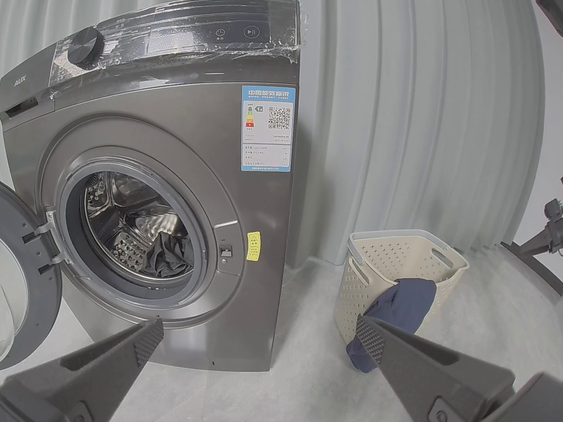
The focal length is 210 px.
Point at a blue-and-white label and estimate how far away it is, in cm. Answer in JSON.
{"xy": [267, 105], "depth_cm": 23.3}
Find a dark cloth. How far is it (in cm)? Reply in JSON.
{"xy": [404, 305], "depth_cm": 40.1}
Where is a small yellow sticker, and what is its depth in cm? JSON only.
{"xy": [254, 238], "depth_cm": 31.6}
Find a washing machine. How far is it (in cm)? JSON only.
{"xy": [149, 130], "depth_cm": 25.1}
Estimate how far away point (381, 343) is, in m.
0.074
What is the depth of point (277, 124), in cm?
24.4
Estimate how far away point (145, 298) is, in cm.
40.3
